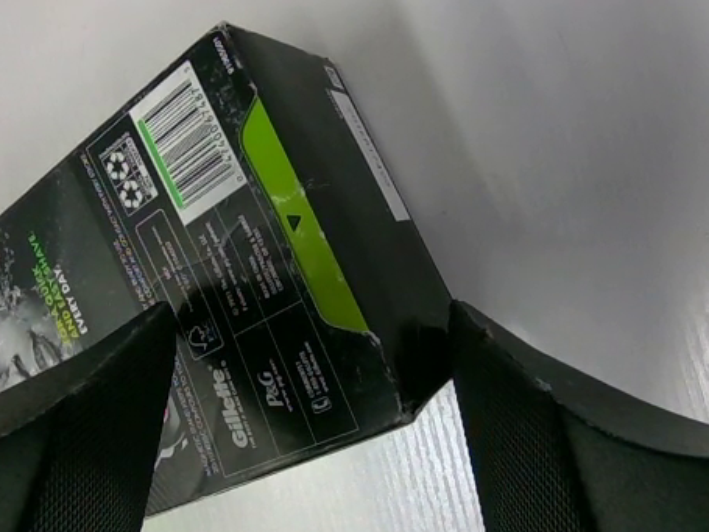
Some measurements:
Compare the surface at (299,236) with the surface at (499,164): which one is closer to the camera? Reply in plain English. Of the surface at (299,236) and the surface at (499,164), nearest the camera position is the surface at (299,236).
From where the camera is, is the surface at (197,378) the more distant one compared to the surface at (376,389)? Yes
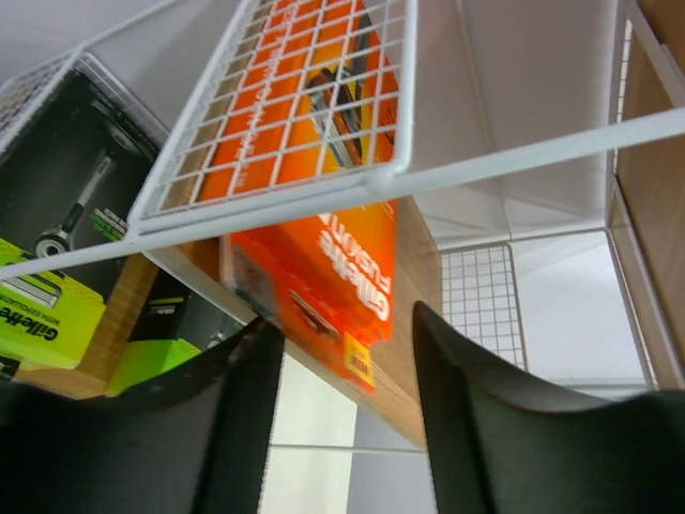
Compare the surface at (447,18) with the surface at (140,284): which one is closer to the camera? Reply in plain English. Of the surface at (447,18) and the surface at (140,284), nearest the camera position is the surface at (447,18).
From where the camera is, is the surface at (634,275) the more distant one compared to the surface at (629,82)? Yes
